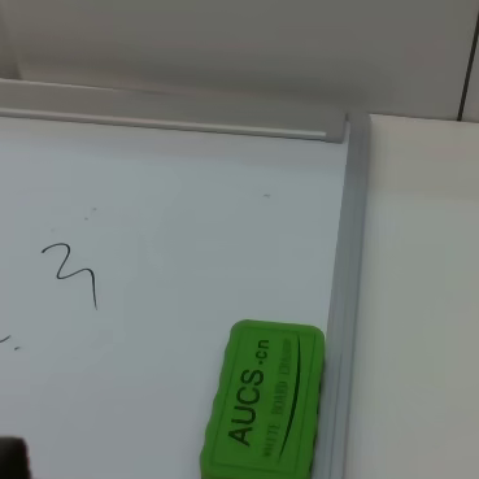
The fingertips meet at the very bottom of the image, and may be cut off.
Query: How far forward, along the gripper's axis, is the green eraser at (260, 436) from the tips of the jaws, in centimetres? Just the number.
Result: 25.3
